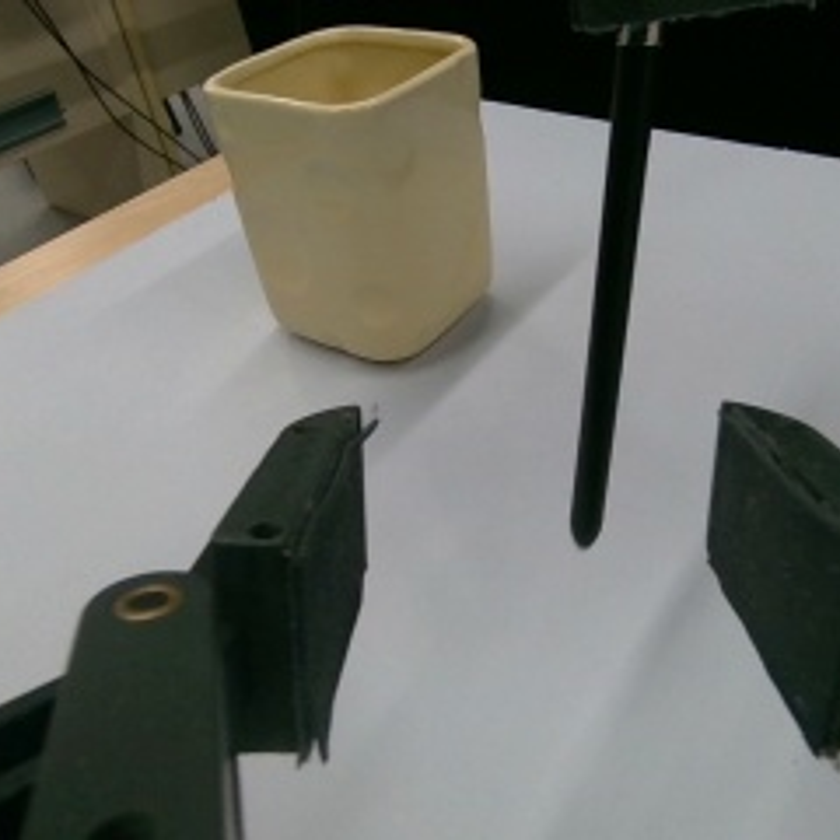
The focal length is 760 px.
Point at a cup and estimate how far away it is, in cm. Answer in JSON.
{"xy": [344, 113], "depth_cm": 24.3}
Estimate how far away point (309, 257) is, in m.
0.290
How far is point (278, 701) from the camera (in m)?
0.076
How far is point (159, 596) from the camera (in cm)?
7.1
